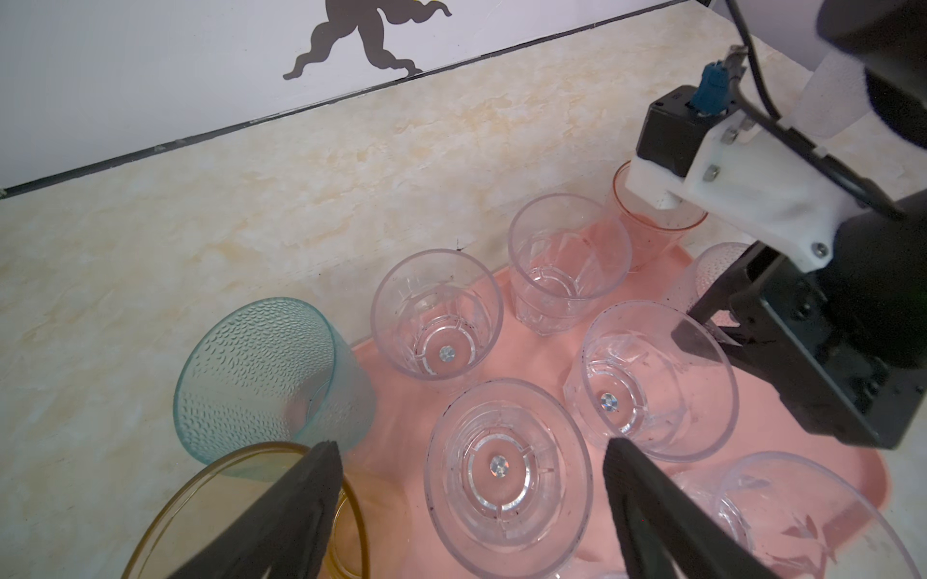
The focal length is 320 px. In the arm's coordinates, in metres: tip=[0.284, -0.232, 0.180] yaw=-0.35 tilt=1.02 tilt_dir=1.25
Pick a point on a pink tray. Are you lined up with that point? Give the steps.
Pink tray: pixel (526, 356)
Where the gripper would land if lowered vertically: (475, 478)
Error right in the picture ≈ 0.047 m
Error up in the picture ≈ 0.085 m
Picture right, in the arm's axes = (cos(yaw), sin(yaw)) = (cos(-0.35), sin(-0.35)) = (0.939, -0.343)
Picture up, in the arm's axes = (-sin(yaw), cos(yaw)) = (0.343, 0.939)
Move = error right × picture right + error up × picture up = 0.047 × (0.939, -0.343) + 0.085 × (0.343, 0.939) = (0.073, 0.064) m
Goal = tip + move = (0.284, -0.232) + (0.073, 0.064) = (0.357, -0.168) m
Distance to move = √(0.073² + 0.064²) = 0.097 m
Lined up (within 0.02 m)? 0.097 ≥ 0.02, so no
